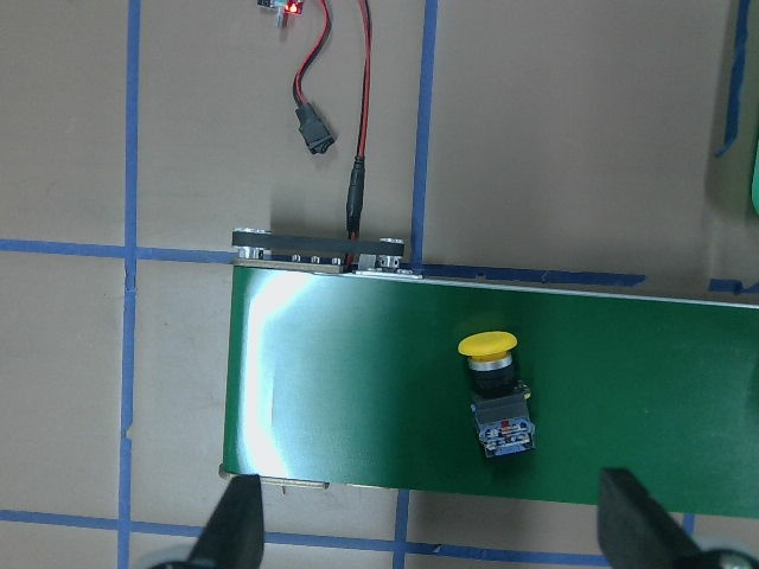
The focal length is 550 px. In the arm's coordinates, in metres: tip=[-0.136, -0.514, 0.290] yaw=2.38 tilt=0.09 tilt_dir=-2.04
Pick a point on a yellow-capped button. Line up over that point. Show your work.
Yellow-capped button: pixel (486, 346)
Where the gripper would land: (411, 358)
Offset right in the image ~ 0.050 m
Offset up in the image ~ 0.009 m
Image right, in the arm's axes = (cos(yaw), sin(yaw)) = (cos(2.38), sin(2.38)) = (-0.724, 0.690)
Image up, in the arm's axes = (-sin(yaw), cos(yaw)) = (-0.690, -0.724)
Move = offset right * image right + offset up * image up = 0.050 * (-0.724, 0.690) + 0.009 * (-0.690, -0.724) = (-0.042, 0.028) m
Goal = tip + move = (-0.136, -0.514) + (-0.042, 0.028) = (-0.178, -0.486) m
Length of the move = sqrt((-0.042)**2 + 0.028**2) = 0.050 m
Lined up already (within 0.02 m)? 0.050 >= 0.02, so no
